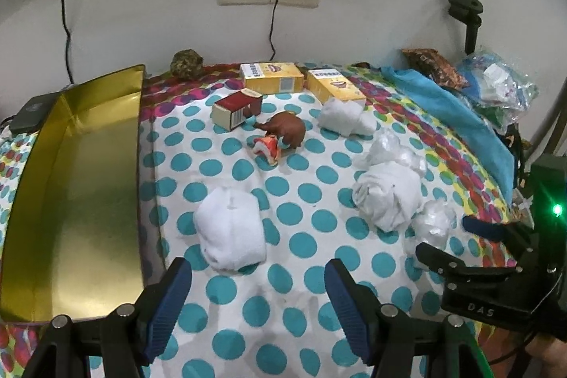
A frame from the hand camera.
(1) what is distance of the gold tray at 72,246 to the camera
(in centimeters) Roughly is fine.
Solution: approximately 18 centimeters
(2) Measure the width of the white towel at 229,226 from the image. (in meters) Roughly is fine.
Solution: approximately 0.05 meters
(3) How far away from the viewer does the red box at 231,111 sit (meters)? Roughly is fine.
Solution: approximately 0.25 meters
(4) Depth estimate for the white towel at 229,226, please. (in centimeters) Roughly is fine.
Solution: approximately 17 centimeters
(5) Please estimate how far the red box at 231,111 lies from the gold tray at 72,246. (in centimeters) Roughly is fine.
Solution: approximately 22 centimeters
